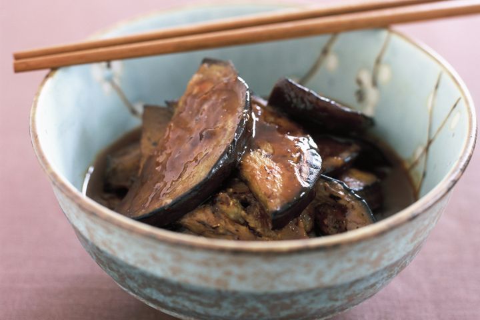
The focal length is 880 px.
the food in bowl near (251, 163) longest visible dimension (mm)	97
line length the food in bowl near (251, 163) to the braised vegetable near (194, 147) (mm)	21
